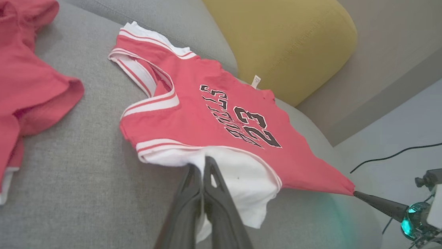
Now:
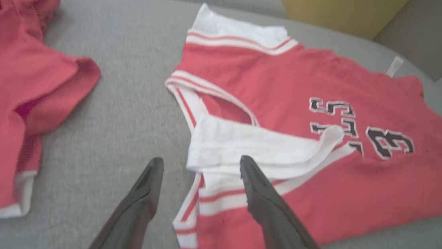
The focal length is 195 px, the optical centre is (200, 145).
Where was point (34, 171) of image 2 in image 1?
[17, 168]
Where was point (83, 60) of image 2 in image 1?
[73, 81]
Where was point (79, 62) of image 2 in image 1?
[70, 82]
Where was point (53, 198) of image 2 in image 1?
[29, 193]
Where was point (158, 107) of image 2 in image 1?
hidden
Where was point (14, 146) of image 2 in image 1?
[5, 144]
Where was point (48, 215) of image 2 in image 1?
[23, 207]
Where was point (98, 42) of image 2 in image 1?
[83, 64]
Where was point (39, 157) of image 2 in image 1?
[22, 156]
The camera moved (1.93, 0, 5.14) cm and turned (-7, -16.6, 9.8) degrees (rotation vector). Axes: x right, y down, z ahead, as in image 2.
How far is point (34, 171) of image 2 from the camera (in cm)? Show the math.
In image 1: (17, 168)
Lens distortion: too large to triangulate
Depth by eye ≈ 12.0 cm
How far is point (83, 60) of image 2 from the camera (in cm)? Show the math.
In image 1: (73, 81)
Lens distortion: small
Corrected for the turn = (73, 81) rotated by (7, 16.6, -9.8) degrees = (129, 81)
Parallax in x = 129 − 83 = 46 px
Pixels from centre = 129 − 200 = -71 px
Depth = (focal length × move right − pixels from centre × move ahead) / parallax = (195 × 1.93 − (-71) × 5.14) / 46 = (376.35 − (-364.94)) / 46 = 741.29 / 46 = 16.1 cm
